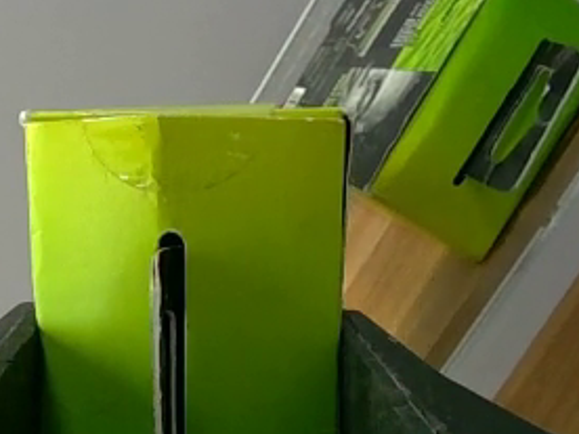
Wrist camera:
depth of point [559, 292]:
53.6 centimeters
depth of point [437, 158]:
29.9 centimeters
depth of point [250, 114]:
12.2 centimeters
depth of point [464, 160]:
30.1 centimeters
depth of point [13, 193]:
50.6 centimeters
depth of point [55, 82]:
49.6 centimeters
